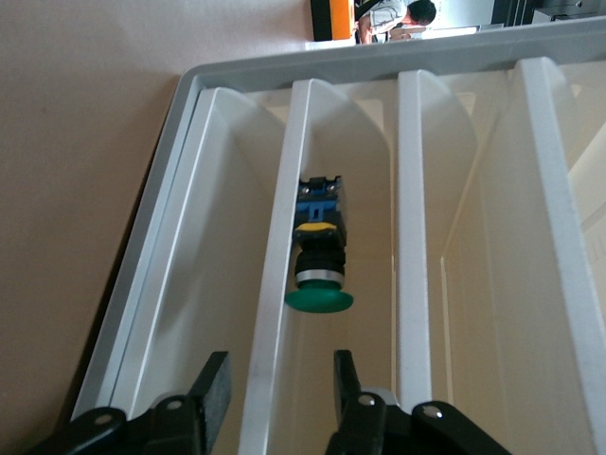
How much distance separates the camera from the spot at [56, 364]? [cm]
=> Roughly 16.2 centimetres from the viewpoint.
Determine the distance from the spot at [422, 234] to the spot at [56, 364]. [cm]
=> ~17.7 centimetres
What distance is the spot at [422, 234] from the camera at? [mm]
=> It's 174 millimetres away.
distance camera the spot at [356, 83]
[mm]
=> I'd estimate 239 millimetres.
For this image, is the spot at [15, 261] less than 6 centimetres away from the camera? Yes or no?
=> No.
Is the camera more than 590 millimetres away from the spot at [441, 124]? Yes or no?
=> No.
